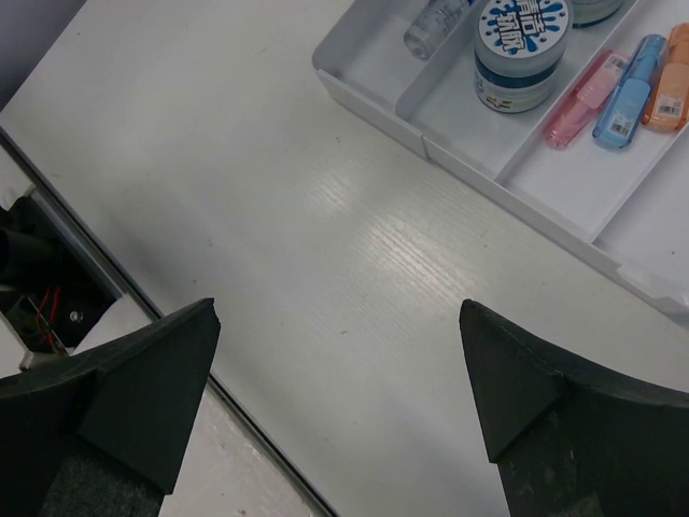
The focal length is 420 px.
Question: Compute the norm of the vector from the spot at pixel [255, 282] to the spot at pixel [354, 435]. (Unit: cm) Round it. Digits only.
Answer: 16

Question: i need the depth for the spot at pixel [354, 435]
(Unit: cm) Round it. Digits only.
Answer: 34

Question: Could you work out the distance between the spot at pixel [584, 277] and the spot at pixel [238, 226]? (Unit: cm) Round it. Digits only.
Answer: 30

Question: Can you tell how far the spot at pixel [255, 282] is from the camera? (Unit: cm) Round it. Digits only.
Answer: 39

Question: Estimate, in the real 3D scene, the distance from the spot at pixel [272, 169] to the spot at pixel [229, 191]. (Unit: cm) Round it. Digits only.
Answer: 5

Question: Estimate the camera's range to the spot at pixel [584, 277]. (Unit: cm) Round it. Digits only.
Answer: 31

Question: I wonder if the spot at pixel [238, 226] is further away from the camera than the spot at pixel [650, 193]. Reply YES or NO.
Answer: YES

